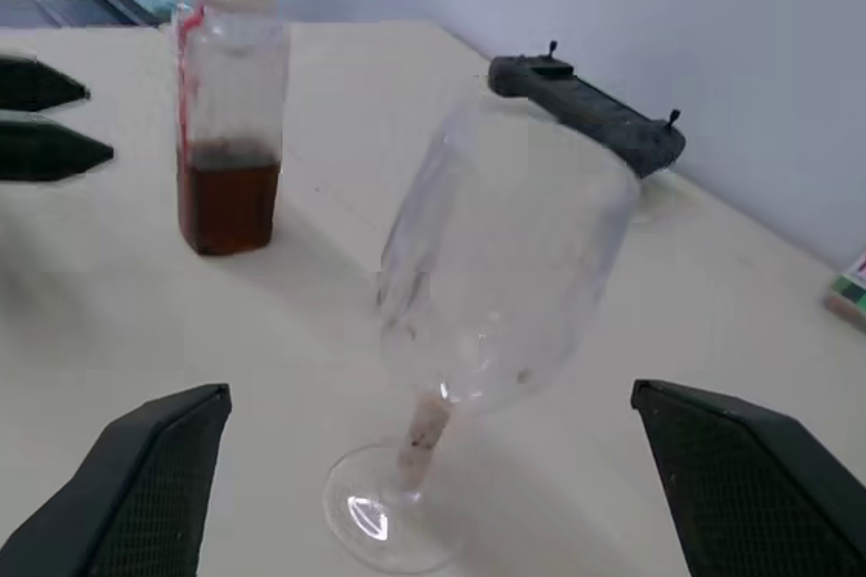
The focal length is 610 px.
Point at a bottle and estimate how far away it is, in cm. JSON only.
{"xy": [232, 37], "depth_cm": 31.1}
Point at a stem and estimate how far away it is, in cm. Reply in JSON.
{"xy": [419, 456], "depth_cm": 27.9}
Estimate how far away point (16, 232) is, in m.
0.360
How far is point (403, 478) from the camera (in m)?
0.289
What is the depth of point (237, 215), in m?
0.374
